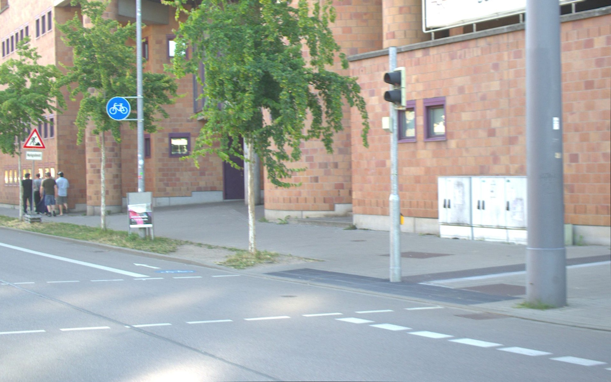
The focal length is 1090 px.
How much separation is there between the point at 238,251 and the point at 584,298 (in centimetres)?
1208

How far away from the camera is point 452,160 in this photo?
2525cm

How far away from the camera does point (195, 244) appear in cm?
2796

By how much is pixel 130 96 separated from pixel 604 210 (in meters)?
13.8

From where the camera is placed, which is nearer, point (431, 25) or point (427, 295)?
point (427, 295)

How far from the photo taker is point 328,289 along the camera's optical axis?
17196mm

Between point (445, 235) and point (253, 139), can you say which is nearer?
point (253, 139)

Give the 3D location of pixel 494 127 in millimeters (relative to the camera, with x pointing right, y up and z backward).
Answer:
(4188, 1290, -23874)

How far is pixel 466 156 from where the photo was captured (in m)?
24.8

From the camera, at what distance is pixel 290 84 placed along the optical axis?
19471 mm

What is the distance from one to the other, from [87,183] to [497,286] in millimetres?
31014

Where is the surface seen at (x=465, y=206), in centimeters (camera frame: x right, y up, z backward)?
(359, -43, -2419)

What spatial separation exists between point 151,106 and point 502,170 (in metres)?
9.52

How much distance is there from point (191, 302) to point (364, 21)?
17124 millimetres

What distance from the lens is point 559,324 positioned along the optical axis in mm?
12444

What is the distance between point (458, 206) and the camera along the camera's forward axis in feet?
80.0

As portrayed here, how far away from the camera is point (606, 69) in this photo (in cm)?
2087

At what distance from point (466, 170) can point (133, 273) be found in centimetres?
821

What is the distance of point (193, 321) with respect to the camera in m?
13.0

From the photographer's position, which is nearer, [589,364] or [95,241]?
[589,364]

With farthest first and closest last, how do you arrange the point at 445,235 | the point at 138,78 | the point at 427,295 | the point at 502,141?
1. the point at 138,78
2. the point at 445,235
3. the point at 502,141
4. the point at 427,295

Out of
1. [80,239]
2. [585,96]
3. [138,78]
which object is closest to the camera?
[585,96]

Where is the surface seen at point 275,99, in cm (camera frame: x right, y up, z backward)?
(-54, 166, -2084)
